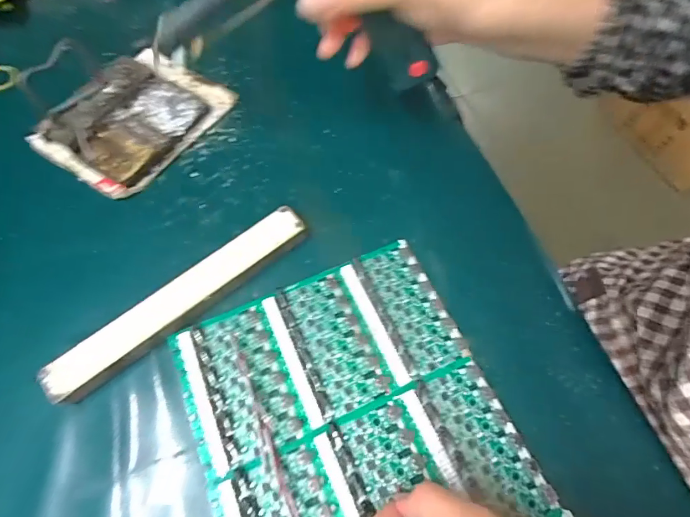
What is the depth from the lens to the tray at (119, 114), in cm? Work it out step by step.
Edge pixels: (26, 140), (236, 95)
Physical span across the line of sight ≈ 19.6 cm
Span in the image = √((236 - 26)² + (140 - 95)²) = 215 px
Focal length ≈ 420 px
Distance = focal length · physical span / span in the image = 420 · 19.6 / 215 = 38.3 cm
